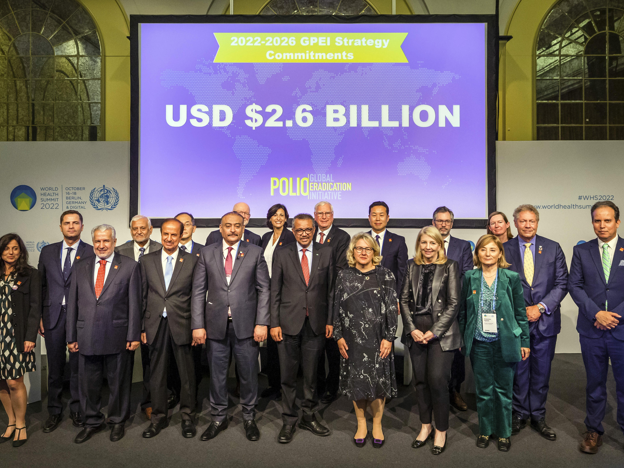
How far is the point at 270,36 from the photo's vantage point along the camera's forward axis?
5.21 metres

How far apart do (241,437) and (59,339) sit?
1.63 meters

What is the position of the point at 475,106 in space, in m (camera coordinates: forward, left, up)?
(5.11, -1.92, 1.50)

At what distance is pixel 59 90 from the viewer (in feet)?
23.3

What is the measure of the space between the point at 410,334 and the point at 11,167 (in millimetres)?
5486

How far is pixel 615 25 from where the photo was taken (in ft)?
22.2

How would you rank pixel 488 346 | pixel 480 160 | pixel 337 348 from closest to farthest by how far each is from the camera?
pixel 488 346, pixel 337 348, pixel 480 160

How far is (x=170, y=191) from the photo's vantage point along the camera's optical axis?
5.26 metres

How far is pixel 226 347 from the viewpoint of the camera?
10.8ft

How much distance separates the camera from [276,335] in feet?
10.5

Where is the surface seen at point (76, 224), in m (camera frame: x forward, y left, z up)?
(3.55, 1.87, 0.08)

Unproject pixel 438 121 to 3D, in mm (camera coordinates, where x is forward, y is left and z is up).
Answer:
(5133, -1484, 1323)

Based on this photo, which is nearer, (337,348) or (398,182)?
(337,348)

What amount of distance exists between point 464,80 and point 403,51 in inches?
31.4

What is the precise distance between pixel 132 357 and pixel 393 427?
2.10 metres

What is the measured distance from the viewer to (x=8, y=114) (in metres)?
7.14

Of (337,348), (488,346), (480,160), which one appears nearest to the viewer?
(488,346)

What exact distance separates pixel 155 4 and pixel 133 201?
3354mm

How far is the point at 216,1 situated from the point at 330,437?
20.5 ft

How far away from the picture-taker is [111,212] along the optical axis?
565 cm

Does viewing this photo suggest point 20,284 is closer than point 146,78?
Yes

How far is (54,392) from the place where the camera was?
3.49m

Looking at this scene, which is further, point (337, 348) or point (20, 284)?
point (337, 348)
